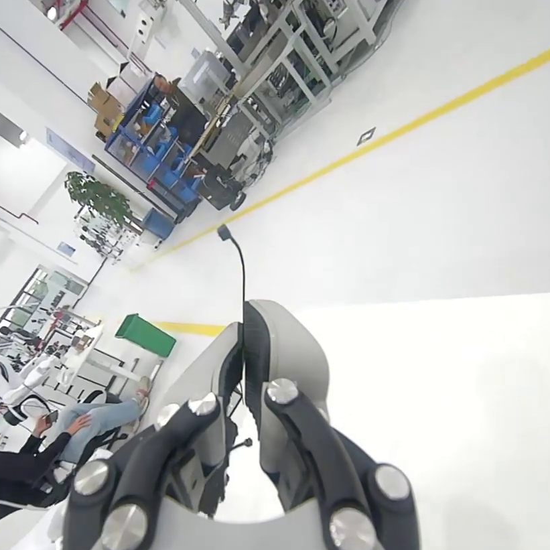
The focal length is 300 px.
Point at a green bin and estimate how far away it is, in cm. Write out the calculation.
Position in the image: (133, 328)
Edges: (121, 323), (173, 346)
Size in pixels = √((173 - 121)² + (346 - 323)²) = 57 px
Real size ≈ 49.3 cm
Depth = focal length × real size / size in pixels = 300 × 49.3 / 57 = 259.5 cm
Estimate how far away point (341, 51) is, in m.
2.94
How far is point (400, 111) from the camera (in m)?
2.01
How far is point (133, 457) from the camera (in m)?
0.07
